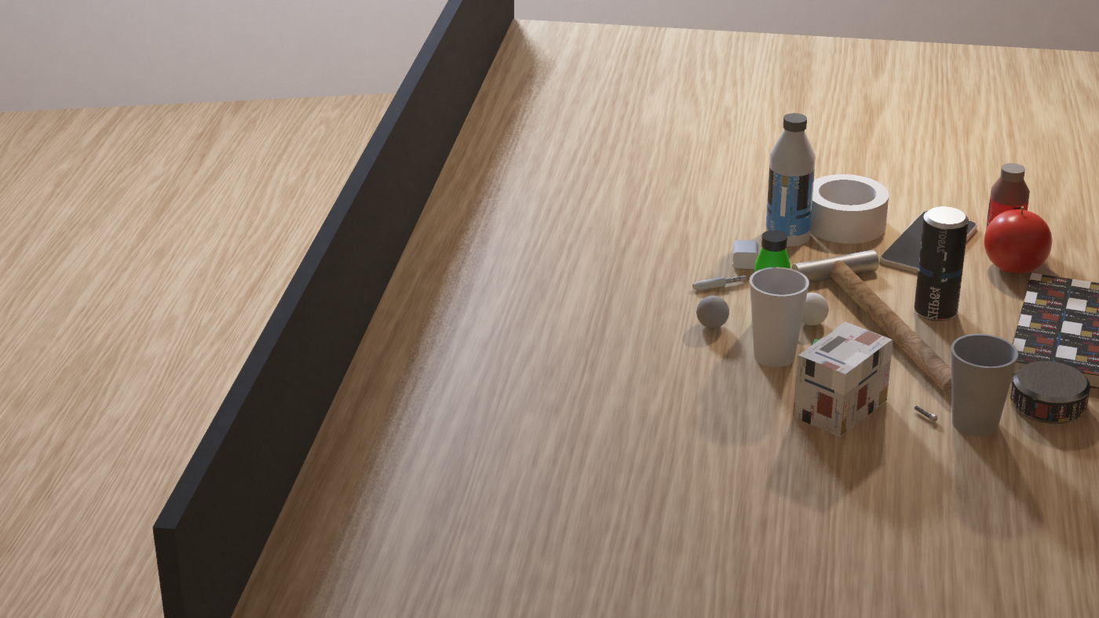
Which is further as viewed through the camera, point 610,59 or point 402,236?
point 610,59

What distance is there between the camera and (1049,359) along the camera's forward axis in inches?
89.01

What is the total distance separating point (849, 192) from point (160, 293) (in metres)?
2.123

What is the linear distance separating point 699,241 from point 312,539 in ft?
2.572

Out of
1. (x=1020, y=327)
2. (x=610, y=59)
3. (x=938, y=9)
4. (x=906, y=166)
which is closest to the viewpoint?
(x=1020, y=327)

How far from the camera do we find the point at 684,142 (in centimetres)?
282.0

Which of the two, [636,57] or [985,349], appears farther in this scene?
[636,57]

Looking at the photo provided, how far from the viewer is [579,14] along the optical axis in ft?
17.102

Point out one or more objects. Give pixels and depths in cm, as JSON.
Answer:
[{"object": "ball", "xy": [713, 311], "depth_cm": 233.5}]

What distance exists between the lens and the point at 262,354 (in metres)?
1.950

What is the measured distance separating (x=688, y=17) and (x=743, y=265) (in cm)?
286.8

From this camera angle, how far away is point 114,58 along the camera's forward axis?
201.74 inches

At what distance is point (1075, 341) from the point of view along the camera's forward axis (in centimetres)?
229.6

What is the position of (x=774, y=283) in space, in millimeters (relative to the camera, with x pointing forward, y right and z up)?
(2287, 264, 30)

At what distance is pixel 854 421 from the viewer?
2169 millimetres

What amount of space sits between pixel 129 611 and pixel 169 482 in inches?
15.12

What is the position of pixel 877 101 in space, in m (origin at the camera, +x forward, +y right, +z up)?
(2.944, 0.496, 0.314)

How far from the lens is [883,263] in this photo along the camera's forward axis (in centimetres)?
249.7
